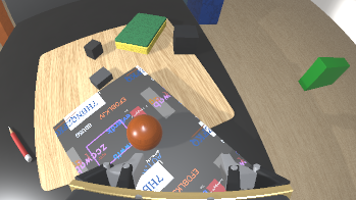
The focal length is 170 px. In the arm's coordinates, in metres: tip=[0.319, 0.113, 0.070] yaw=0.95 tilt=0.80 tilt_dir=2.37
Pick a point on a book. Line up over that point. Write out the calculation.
Book: pixel (166, 163)
Where the gripper would land if lowered straight down: (176, 174)
Offset right in the image: about -0.011 m
Offset up in the image: about 0.012 m
Image right, in the arm's axes = (cos(yaw), sin(yaw)) = (cos(0.95), sin(0.95)) = (0.582, 0.813)
Image up, in the arm's axes = (-sin(yaw), cos(yaw)) = (-0.813, 0.582)
Move = offset right * image right + offset up * image up = -0.011 * (0.582, 0.813) + 0.012 * (-0.813, 0.582) = (-0.016, -0.002) m
Goal = tip + move = (0.319, 0.113) + (-0.016, -0.002) = (0.303, 0.111) m
Distance to move = sqrt((-0.016)^2 + (-0.002)^2) = 0.016 m
Lined up to begin with (within 0.02 m)? 0.016 < 0.02, so yes
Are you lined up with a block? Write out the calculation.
Block: pixel (101, 78)
Where the gripper would land if lowered straight down: (176, 174)
Offset right in the image: about -0.129 m
Offset up in the image: about 0.141 m
Image right, in the arm's axes = (cos(yaw), sin(yaw)) = (cos(0.95), sin(0.95)) = (0.582, 0.813)
Image up, in the arm's axes = (-sin(yaw), cos(yaw)) = (-0.813, 0.582)
Move = offset right * image right + offset up * image up = -0.129 * (0.582, 0.813) + 0.141 * (-0.813, 0.582) = (-0.190, -0.023) m
Goal = tip + move = (0.319, 0.113) + (-0.190, -0.023) = (0.129, 0.090) m
Distance to move = sqrt((-0.190)^2 + (-0.023)^2) = 0.191 m
Lined up (within 0.02 m)? 0.191 >= 0.02, so no
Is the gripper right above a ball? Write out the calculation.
Ball: pixel (144, 133)
Where the gripper would land if lowered straight down: (176, 174)
Offset right in the image: about -0.035 m
Offset up in the image: about 0.032 m
Image right, in the arm's axes = (cos(yaw), sin(yaw)) = (cos(0.95), sin(0.95)) = (0.582, 0.813)
Image up, in the arm's axes = (-sin(yaw), cos(yaw)) = (-0.813, 0.582)
Move = offset right * image right + offset up * image up = -0.035 * (0.582, 0.813) + 0.032 * (-0.813, 0.582) = (-0.046, -0.010) m
Goal = tip + move = (0.319, 0.113) + (-0.046, -0.010) = (0.273, 0.103) m
Distance to move = sqrt((-0.046)^2 + (-0.010)^2) = 0.047 m
Lined up (within 0.02 m)? 0.047 >= 0.02, so no
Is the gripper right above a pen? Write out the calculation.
Pen: pixel (20, 146)
Where the gripper would land if lowered straight down: (176, 174)
Offset right in the image: about -0.255 m
Offset up in the image: about 0.006 m
Image right, in the arm's axes = (cos(yaw), sin(yaw)) = (cos(0.95), sin(0.95)) = (0.582, 0.813)
Image up, in the arm's axes = (-sin(yaw), cos(yaw)) = (-0.813, 0.582)
Move = offset right * image right + offset up * image up = -0.255 * (0.582, 0.813) + 0.006 * (-0.813, 0.582) = (-0.153, -0.204) m
Goal = tip + move = (0.319, 0.113) + (-0.153, -0.204) = (0.166, -0.091) m
Distance to move = sqrt((-0.153)^2 + (-0.204)^2) = 0.255 m
Lined up (within 0.02 m)? 0.255 >= 0.02, so no
